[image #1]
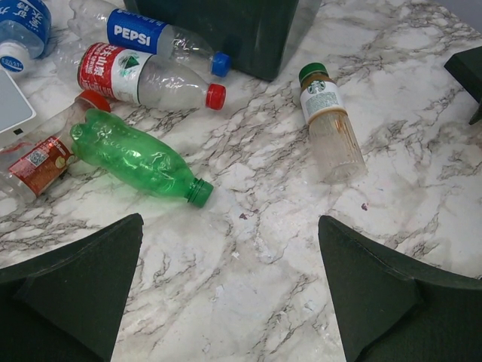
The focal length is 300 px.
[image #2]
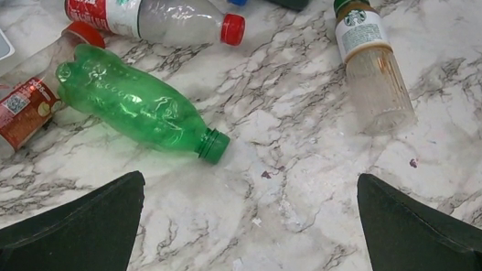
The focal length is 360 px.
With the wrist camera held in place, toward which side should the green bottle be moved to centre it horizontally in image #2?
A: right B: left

A

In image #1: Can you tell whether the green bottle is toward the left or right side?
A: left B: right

A

